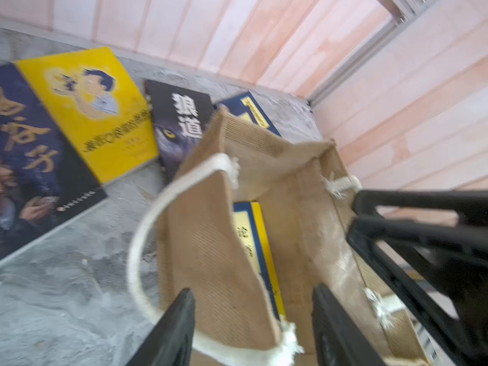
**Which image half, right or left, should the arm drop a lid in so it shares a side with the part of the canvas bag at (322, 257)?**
Right.

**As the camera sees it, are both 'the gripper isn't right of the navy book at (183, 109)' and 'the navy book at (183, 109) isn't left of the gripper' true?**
No.

